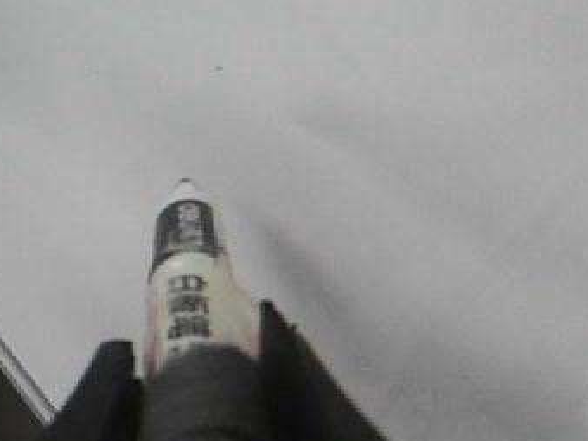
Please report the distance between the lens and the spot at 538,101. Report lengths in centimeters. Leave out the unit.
20.9
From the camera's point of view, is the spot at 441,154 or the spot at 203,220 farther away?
spot at 441,154
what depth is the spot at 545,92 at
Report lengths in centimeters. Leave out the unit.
20.7
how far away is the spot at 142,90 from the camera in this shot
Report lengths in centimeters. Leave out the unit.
30.4
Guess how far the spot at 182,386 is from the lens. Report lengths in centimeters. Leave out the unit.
9.7
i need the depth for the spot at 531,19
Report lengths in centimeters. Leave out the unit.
20.4
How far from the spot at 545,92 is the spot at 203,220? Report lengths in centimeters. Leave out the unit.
9.0
